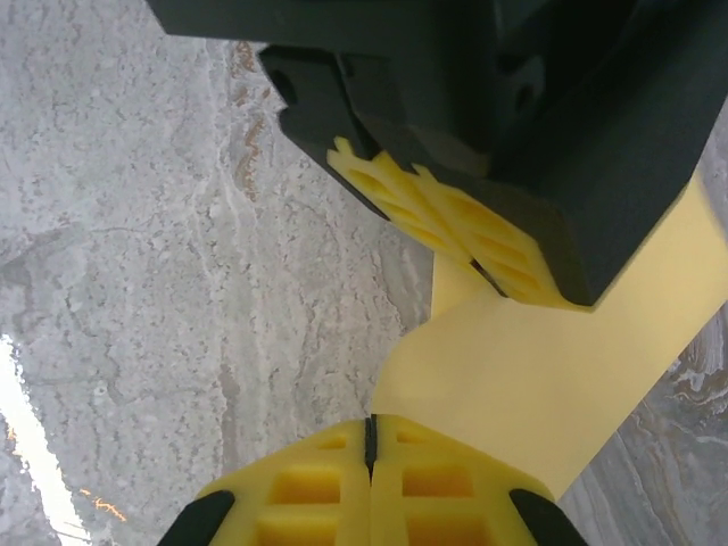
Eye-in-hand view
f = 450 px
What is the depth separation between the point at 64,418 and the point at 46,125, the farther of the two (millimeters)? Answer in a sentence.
The difference in camera distance, the point at 46,125 minus the point at 64,418, is 23 mm.
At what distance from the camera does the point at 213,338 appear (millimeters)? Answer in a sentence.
The point at 213,338 is at a depth of 142 mm.
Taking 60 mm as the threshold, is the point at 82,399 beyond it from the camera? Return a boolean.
true
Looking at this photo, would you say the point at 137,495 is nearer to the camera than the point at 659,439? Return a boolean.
true
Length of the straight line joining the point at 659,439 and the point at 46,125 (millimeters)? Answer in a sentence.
The distance separating the point at 659,439 and the point at 46,125 is roughly 246 mm.
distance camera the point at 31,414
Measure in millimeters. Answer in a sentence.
Looking through the camera, the point at 31,414 is about 127 mm away.
